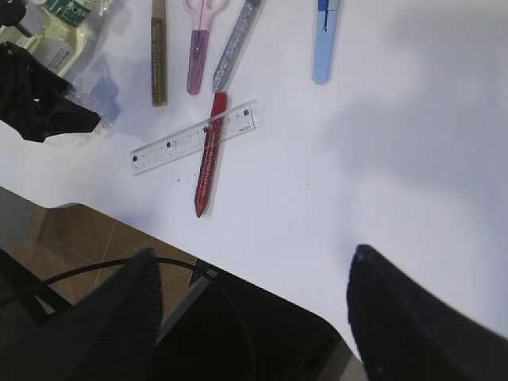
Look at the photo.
the pink scissors at (203, 13) vertical alignment error from the gripper's centerline, hand camera (cm; count down as positive) = -6
fingertips to the pink scissors at (203, 13) along approach axis (cm) = 36
forward gripper travel left to the bottle at (59, 43) (cm) = 39
planar end effector move to the bottle at (59, 43) (cm; use signs: + is left and down) = 22, -2
the pink scissors at (203, 13) offset from gripper (L/R) (cm; positive means left) = 5
